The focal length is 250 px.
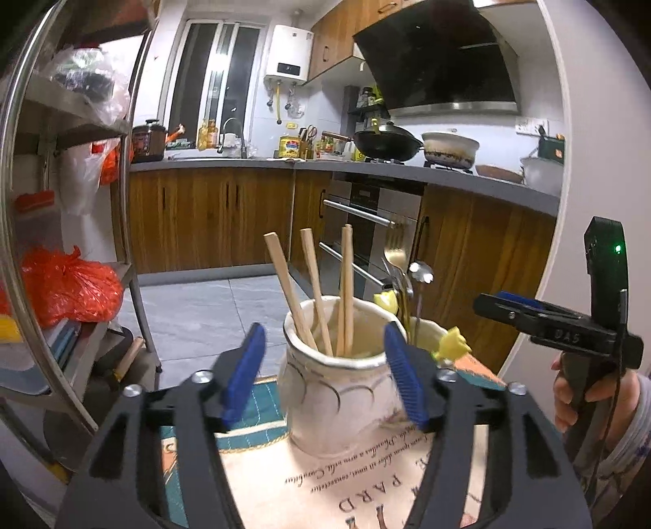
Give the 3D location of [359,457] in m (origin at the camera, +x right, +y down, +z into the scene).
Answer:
(0.034, 0.177, 0.183)

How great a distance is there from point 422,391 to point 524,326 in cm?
12.7

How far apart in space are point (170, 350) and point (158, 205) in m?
0.84

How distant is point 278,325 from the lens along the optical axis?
3.992ft

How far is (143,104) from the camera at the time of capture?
1.16m

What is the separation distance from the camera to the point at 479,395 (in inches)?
2.55

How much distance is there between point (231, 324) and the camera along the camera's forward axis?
3.855ft

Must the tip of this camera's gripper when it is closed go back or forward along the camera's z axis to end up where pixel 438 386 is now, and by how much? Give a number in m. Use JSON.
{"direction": "back", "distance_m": 0.059}

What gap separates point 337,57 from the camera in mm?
1223

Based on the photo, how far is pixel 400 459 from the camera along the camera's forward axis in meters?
0.18

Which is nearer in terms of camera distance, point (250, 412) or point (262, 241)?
point (250, 412)

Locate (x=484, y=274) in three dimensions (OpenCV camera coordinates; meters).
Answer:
(0.391, 0.016, 0.515)

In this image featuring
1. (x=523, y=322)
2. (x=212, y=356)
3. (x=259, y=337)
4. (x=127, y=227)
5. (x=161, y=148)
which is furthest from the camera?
(x=161, y=148)

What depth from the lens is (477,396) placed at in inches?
2.52

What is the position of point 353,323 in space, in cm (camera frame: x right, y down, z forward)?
(2.5, 4.6, 20.1)

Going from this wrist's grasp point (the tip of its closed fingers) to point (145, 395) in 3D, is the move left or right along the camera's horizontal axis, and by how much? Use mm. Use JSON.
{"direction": "left", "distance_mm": 61}

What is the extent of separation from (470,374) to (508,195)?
38.0cm

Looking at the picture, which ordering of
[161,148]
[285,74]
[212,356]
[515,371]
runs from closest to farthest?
[515,371]
[212,356]
[161,148]
[285,74]

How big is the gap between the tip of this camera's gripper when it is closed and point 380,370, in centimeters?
4.7

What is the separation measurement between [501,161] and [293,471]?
1.26 meters

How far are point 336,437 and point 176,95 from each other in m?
2.35

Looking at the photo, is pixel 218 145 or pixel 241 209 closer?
pixel 241 209

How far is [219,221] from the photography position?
4.688ft

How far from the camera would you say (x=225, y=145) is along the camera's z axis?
1.63 m

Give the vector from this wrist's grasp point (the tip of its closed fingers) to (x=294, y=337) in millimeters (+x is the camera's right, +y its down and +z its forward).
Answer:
(-18, 9, 20)

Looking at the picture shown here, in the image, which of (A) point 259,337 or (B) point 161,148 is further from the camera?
(B) point 161,148

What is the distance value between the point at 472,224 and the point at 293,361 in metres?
0.57
